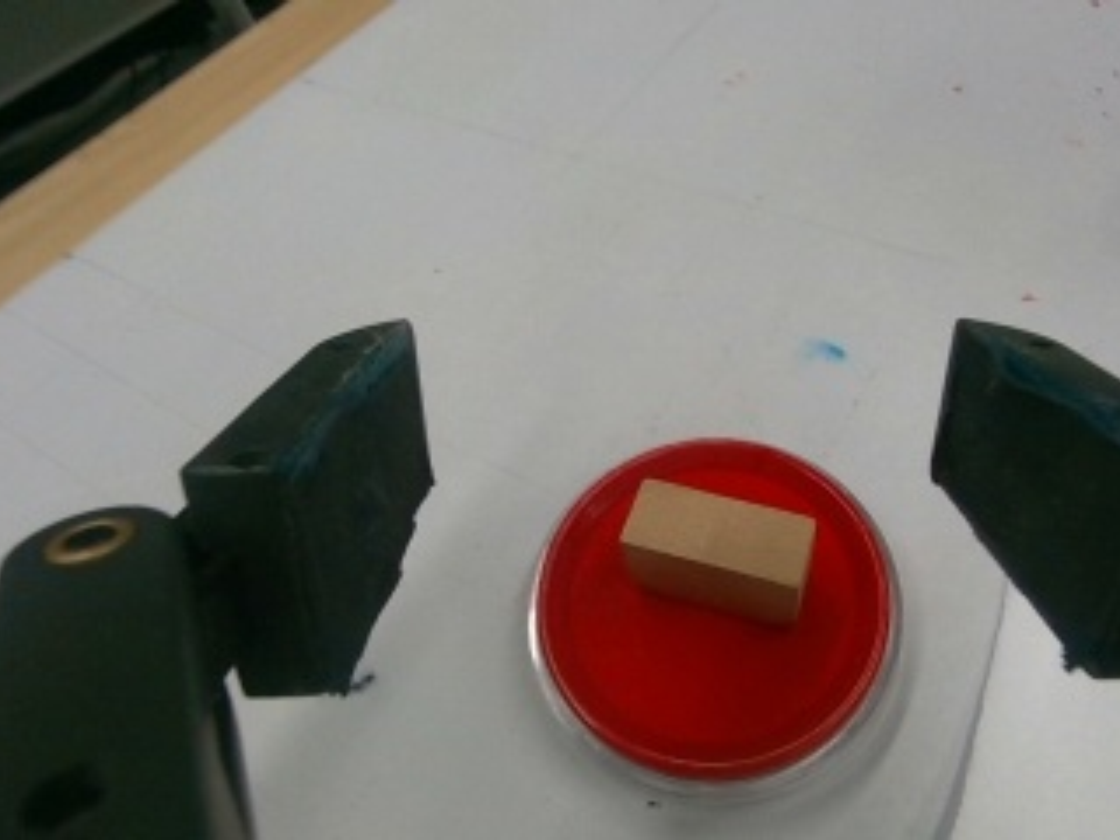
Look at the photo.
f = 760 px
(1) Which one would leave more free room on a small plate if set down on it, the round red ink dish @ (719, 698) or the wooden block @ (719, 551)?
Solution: the wooden block
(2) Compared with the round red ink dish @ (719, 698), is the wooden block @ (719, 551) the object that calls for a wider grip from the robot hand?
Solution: no
